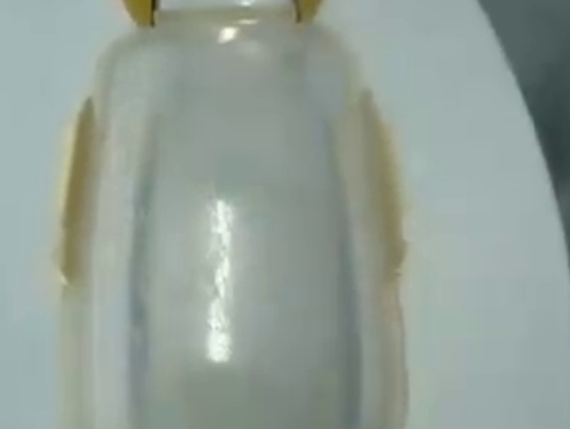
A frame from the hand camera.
Need the farther of the surface at (x=355, y=62) and the surface at (x=110, y=324) from the camera.
Answer: the surface at (x=355, y=62)
is the camera less than 50 cm away from the surface at (x=441, y=300)
True or false?
Answer: true
how far away is the surface at (x=429, y=74) from the camera in this shot
Answer: about 27.0 cm
What's the depth to the surface at (x=44, y=224)?
Answer: about 21.6 cm
Guess how far the surface at (x=282, y=318) is from the lens.
Answer: about 16.6 cm
If I'm looking through this camera, how far away is the surface at (x=529, y=108)?
Answer: about 26.9 cm
Based on this photo, what's the distance between the surface at (x=44, y=224) and the surface at (x=441, y=300)?
Answer: about 22.5 cm
